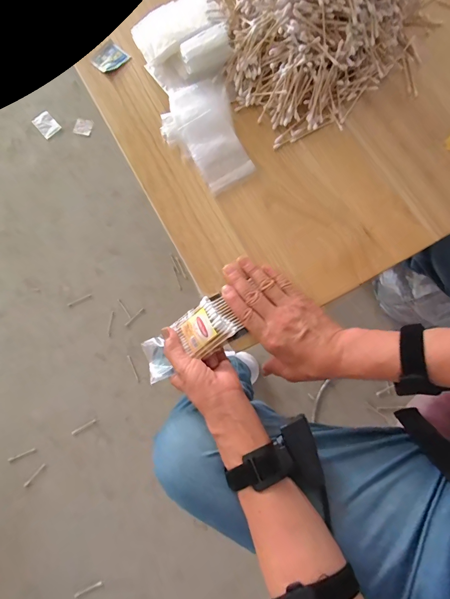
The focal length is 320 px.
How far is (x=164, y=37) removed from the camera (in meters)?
0.465

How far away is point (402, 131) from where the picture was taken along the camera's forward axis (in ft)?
1.458

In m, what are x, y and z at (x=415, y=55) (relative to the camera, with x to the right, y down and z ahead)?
(0.273, -0.351, 0.458)

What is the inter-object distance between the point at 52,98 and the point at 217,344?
45.30 inches

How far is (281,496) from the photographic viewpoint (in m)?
0.316

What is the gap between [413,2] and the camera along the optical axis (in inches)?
18.83

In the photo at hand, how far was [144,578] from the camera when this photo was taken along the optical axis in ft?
2.647

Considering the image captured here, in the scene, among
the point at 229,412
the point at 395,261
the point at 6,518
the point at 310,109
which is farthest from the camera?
the point at 6,518

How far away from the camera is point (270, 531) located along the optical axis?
11.70 inches

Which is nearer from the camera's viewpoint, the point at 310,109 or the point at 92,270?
the point at 310,109

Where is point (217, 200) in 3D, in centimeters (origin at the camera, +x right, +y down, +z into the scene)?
(-1.0, -13.7, 43.9)

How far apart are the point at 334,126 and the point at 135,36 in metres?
0.326

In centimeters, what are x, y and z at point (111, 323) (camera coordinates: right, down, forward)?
(-33.6, 7.1, 94.1)

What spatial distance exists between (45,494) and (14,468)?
0.107 meters

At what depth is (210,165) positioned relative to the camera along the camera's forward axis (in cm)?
43.7

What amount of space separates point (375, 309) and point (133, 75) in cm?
79.9

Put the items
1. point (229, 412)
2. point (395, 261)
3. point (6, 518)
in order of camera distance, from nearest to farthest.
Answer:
point (229, 412) → point (395, 261) → point (6, 518)

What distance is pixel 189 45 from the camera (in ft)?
1.482

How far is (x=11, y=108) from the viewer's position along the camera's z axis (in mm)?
1055

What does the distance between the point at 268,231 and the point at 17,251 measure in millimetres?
920

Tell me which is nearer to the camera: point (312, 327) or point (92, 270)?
point (312, 327)

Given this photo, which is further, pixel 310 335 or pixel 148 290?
pixel 148 290

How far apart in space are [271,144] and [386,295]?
0.563 meters
